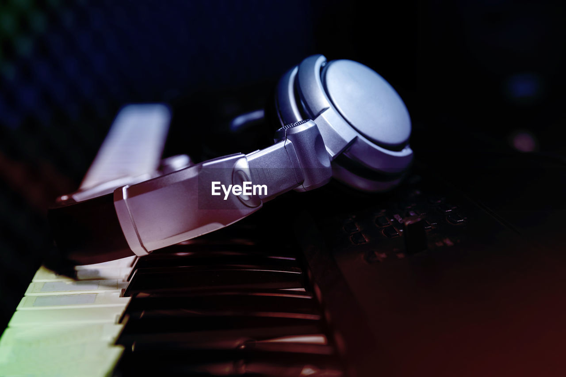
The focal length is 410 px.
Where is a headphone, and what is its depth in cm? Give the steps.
Location: (240, 185)
Opposite edges: (59, 250), (404, 106)
Apparent span = √((404 - 59)² + (250 - 106)²) = 374 px
True span ≈ 17.3 cm
Depth = focal length · true span / apparent span = 410 · 17.3 / 374 = 19.0 cm
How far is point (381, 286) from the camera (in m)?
0.180
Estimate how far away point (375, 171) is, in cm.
21.2
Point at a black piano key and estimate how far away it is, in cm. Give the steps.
Location: (230, 363)
Opposite edges: (120, 363), (341, 366)
Apparent span = √((341 - 120)² + (366 - 363)²) = 221 px
True span ≈ 8.7 cm
Depth = focal length · true span / apparent span = 410 · 8.7 / 221 = 16.1 cm
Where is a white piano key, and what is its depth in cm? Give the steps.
Location: (66, 316)
Opposite edges: (10, 320), (122, 312)
Apparent span = √((122 - 10)² + (320 - 312)²) = 112 px
True span ≈ 5.1 cm
Depth = focal length · true span / apparent span = 410 · 5.1 / 112 = 18.7 cm
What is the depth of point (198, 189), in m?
0.174
